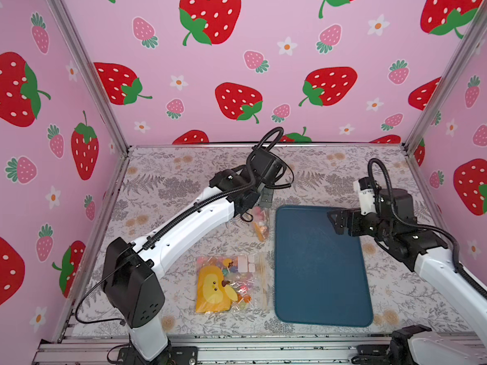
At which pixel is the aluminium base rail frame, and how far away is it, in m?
(333, 363), 0.769 m
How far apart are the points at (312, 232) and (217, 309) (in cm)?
38.5
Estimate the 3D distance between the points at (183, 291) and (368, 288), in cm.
53.4
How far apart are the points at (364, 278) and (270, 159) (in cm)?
52.8
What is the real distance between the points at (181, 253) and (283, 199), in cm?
62.2
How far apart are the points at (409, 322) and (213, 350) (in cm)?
53.2
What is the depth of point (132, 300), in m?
0.448
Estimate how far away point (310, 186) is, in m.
1.117
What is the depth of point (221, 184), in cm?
57.0
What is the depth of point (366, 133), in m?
1.257
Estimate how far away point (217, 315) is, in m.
0.833
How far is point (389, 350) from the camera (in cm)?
75.2
